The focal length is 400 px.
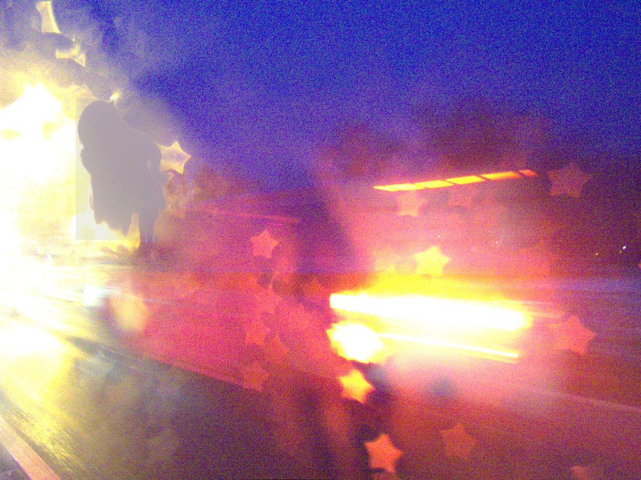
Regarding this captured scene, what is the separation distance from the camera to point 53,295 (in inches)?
606

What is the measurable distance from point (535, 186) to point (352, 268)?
3.83ft

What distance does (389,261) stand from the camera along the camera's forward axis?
250 centimetres

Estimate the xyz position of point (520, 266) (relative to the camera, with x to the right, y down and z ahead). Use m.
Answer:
(1.01, 0.13, 2.11)

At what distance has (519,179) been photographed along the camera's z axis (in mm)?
2172

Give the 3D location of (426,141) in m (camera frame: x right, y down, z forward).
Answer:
(0.62, -0.57, 2.41)

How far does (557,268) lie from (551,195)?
0.35 m

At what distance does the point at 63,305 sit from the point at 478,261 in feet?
47.0

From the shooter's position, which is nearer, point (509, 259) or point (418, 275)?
point (509, 259)

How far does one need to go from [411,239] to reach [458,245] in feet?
0.91

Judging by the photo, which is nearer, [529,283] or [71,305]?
[529,283]

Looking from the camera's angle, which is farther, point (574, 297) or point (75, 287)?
point (75, 287)

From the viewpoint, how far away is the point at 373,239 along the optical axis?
2599mm

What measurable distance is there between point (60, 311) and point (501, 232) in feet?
42.8

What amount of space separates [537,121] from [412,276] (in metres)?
1.01

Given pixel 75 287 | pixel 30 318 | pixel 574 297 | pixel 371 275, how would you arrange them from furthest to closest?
1. pixel 75 287
2. pixel 30 318
3. pixel 371 275
4. pixel 574 297

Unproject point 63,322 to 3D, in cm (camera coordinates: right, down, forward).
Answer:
(-643, 201, 962)

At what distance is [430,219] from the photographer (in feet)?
8.03

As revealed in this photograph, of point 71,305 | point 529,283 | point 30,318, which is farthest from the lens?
point 71,305

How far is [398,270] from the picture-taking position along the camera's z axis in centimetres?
250

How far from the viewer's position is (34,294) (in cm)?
1637

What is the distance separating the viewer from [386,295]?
252cm

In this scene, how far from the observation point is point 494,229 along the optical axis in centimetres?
221
